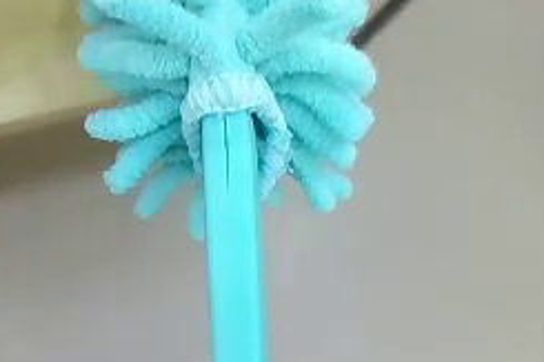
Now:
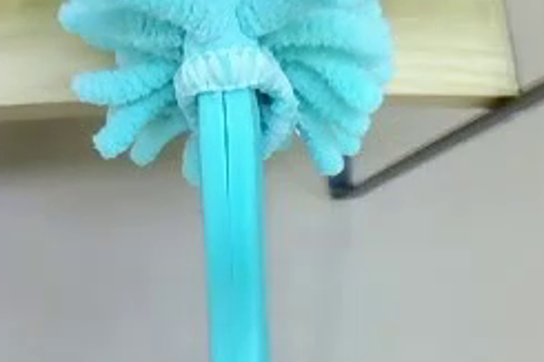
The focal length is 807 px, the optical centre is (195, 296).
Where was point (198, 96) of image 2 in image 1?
moved
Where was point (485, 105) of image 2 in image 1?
hidden
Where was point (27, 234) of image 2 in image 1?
[12, 236]
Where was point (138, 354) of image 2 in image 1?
[115, 308]
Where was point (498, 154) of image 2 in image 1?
hidden
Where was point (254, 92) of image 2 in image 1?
moved
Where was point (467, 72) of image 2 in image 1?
hidden
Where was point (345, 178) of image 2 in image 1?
hidden
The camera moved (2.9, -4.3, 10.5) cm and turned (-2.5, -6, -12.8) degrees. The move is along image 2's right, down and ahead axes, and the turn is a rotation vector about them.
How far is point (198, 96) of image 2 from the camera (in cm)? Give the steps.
In image 1: it moved, so can't triangulate
Estimated depth ≈ 13.7 cm
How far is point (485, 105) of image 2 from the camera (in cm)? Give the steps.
In image 1: hidden, so can't triangulate
Estimated depth ≈ 22.1 cm
